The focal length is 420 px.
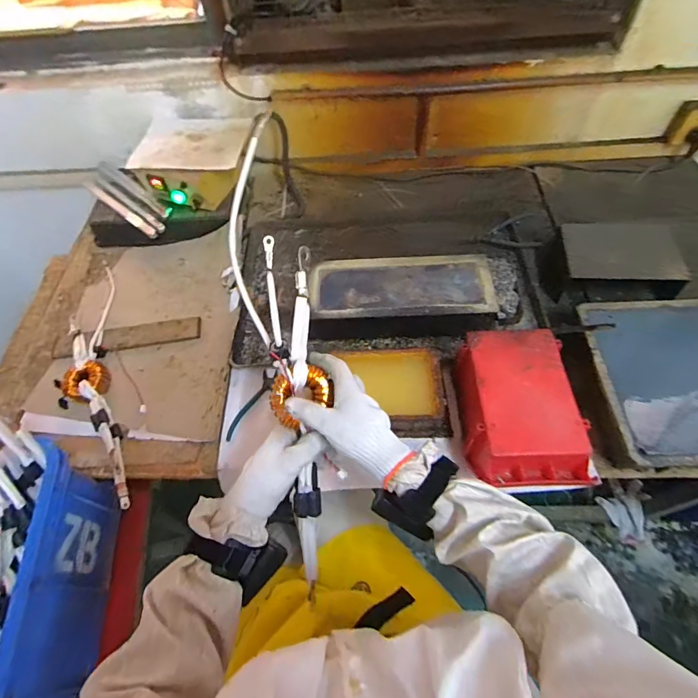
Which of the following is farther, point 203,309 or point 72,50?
point 72,50

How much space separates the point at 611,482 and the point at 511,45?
4.275ft

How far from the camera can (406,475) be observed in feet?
1.343

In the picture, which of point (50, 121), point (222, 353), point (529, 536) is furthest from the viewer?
point (50, 121)

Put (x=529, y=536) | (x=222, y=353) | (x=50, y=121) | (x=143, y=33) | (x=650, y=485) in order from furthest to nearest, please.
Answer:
1. (x=650, y=485)
2. (x=50, y=121)
3. (x=143, y=33)
4. (x=222, y=353)
5. (x=529, y=536)

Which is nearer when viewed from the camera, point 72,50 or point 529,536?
point 529,536

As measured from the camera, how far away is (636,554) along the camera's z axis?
4.583 ft

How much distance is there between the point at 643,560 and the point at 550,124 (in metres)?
1.396

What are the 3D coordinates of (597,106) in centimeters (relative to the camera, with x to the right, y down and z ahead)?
(61.7, -60.2, 103.2)

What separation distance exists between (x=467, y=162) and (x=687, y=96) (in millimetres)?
530

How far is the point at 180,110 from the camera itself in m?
1.047

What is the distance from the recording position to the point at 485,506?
1.255ft

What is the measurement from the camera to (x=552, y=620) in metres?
0.320

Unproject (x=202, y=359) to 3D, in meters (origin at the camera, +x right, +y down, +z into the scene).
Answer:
(-0.300, 0.022, 0.852)

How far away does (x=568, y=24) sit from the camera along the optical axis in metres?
0.878

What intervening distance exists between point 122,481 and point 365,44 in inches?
40.07

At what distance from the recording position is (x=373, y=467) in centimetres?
41.8

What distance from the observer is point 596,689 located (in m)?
0.256

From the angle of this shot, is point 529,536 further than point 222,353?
No

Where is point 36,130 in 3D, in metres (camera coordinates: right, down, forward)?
(-0.839, -0.588, 1.117)

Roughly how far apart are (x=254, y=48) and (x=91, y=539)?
1019mm

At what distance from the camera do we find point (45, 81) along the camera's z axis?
3.457 feet

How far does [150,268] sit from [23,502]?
0.561 metres
